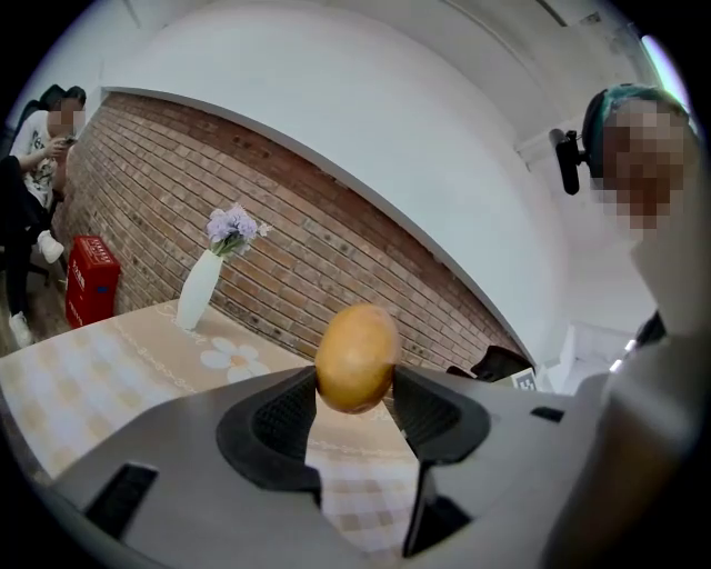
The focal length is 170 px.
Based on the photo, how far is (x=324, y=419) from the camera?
34.9 centimetres

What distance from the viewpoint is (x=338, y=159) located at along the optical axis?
0.550 meters

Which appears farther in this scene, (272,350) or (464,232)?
(464,232)

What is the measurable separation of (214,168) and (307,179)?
451 mm

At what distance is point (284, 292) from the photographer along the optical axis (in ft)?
2.232

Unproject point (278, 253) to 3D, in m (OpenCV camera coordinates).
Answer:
(-0.321, -0.127, 0.659)

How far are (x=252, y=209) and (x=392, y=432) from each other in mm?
973

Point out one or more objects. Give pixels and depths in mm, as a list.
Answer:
- food [356, 358]: 91 mm

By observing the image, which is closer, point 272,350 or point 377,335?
point 377,335

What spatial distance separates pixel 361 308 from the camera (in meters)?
0.106

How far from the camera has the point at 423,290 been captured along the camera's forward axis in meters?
0.855

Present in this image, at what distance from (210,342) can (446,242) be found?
93.8 centimetres

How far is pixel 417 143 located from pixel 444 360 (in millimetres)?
1234

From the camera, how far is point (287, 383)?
0.225 feet

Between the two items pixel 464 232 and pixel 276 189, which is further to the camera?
pixel 464 232

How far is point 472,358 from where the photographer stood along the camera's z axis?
1.038 meters

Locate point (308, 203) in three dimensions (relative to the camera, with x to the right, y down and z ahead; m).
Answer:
(-0.202, -0.348, 0.671)

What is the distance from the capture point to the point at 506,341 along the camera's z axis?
3.789ft
